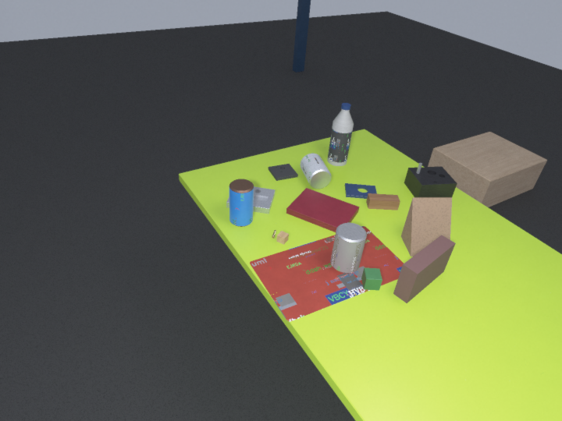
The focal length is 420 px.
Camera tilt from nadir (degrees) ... 53
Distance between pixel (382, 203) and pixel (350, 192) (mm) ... 112
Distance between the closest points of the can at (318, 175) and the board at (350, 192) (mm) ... 55
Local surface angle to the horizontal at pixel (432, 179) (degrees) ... 1
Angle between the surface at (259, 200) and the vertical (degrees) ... 83
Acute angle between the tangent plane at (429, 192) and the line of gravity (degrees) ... 0
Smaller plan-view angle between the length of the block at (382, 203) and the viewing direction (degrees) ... 87
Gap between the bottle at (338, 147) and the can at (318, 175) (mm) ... 68
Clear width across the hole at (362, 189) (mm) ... 34
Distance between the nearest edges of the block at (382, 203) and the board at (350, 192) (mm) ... 15
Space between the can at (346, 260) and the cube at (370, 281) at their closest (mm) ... 24
